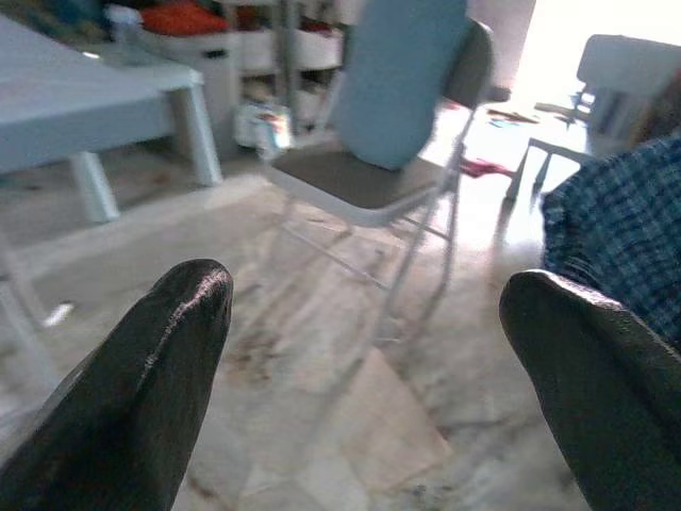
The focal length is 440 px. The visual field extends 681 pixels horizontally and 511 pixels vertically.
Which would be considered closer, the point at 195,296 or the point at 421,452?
the point at 195,296

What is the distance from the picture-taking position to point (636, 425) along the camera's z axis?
0.205 feet

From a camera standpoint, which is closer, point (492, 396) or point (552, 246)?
point (552, 246)

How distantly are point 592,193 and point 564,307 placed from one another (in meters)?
0.407

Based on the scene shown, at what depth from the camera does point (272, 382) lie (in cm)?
100.6

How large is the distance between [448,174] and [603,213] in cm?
55.1

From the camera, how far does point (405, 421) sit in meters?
0.949

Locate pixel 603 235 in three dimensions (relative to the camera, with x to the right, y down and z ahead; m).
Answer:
(0.266, -0.020, 0.442)

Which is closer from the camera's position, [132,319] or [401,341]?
[132,319]

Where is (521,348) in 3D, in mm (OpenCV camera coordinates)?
(40, 21, 97)

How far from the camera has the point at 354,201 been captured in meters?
0.892

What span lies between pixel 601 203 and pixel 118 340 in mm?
469

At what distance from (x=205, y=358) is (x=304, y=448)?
0.890m

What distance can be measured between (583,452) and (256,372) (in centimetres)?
101.5

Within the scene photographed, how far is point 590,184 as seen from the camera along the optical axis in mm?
426

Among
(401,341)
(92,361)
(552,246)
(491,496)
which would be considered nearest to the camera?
(92,361)

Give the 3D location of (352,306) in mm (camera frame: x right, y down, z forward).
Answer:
(23, 143, 1216)

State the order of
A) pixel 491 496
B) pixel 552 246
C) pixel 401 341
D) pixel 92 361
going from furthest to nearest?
pixel 401 341 > pixel 491 496 > pixel 552 246 > pixel 92 361

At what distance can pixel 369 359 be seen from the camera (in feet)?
3.523

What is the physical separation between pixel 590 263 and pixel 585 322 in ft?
1.449

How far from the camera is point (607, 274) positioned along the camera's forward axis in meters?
0.461

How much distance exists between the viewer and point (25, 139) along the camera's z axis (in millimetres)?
377

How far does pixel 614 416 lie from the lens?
6.7 centimetres
